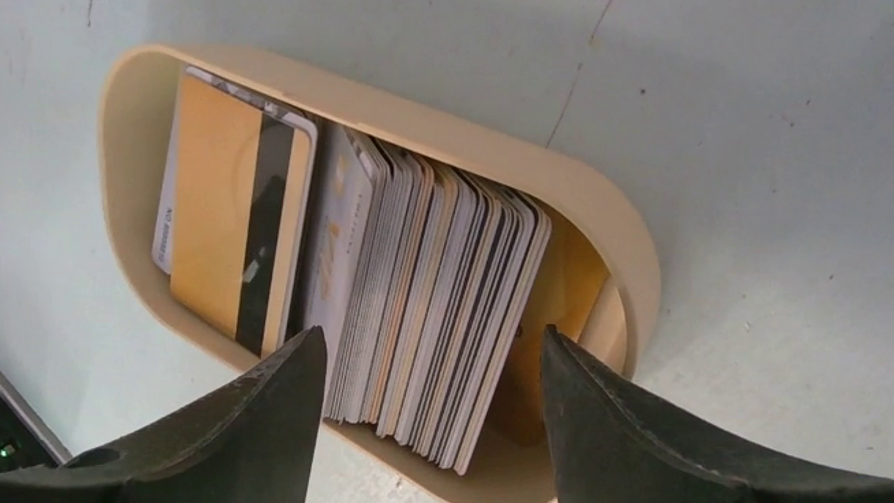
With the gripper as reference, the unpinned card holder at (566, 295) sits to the right.
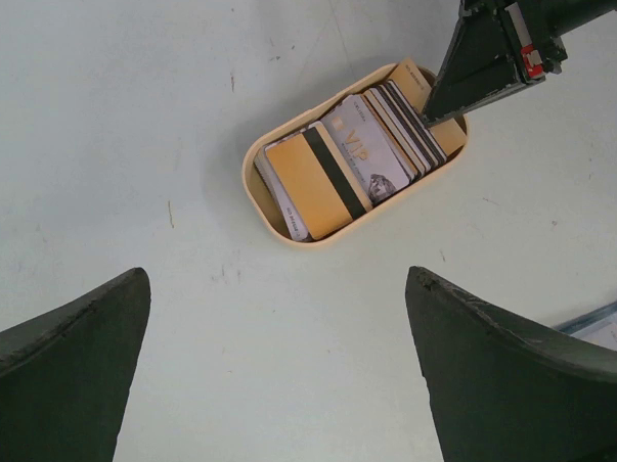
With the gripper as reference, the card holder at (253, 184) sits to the left.
